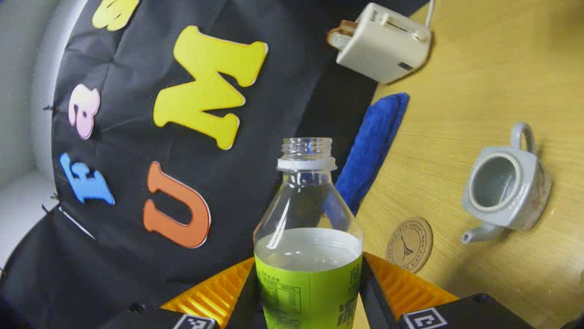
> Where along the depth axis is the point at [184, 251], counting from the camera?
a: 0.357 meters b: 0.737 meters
b
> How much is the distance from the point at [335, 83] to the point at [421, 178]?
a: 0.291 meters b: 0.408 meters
b
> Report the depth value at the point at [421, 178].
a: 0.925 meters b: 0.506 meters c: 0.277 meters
c
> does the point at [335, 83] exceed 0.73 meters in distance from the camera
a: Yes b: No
b
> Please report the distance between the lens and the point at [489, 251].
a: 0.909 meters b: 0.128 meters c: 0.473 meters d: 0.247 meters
b
